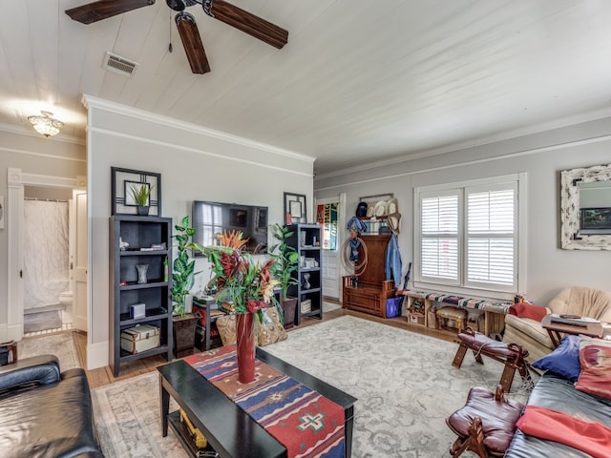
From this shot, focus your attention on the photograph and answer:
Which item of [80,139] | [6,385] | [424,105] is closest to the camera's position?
[6,385]

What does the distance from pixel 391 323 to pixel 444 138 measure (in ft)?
9.92

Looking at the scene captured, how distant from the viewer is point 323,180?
22.6ft

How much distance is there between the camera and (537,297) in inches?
151

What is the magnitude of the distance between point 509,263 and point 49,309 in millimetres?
8020

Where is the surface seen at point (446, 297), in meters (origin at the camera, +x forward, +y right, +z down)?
(4.51, 2.18, 1.06)

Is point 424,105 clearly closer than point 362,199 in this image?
Yes

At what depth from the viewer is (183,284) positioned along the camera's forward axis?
361cm

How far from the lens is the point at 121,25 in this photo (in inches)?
78.9

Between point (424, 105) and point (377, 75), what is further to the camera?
point (424, 105)

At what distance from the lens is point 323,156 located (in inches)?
211

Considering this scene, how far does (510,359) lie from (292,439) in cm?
229

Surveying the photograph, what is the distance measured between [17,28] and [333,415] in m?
3.23

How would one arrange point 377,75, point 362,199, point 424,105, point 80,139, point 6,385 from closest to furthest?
point 6,385 < point 377,75 < point 424,105 < point 80,139 < point 362,199

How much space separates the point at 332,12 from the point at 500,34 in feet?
4.05

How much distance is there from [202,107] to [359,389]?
11.1 ft

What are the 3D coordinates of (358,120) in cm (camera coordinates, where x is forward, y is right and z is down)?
(369, 67, -137)

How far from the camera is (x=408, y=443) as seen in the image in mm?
1987

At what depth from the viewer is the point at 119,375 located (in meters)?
2.99

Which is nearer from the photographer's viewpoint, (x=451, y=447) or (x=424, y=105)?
(x=451, y=447)

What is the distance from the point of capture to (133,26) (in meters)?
2.01

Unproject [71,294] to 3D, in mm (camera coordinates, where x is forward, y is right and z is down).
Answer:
(4945, -3981, 1111)

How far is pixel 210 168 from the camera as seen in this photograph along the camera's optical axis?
412 centimetres
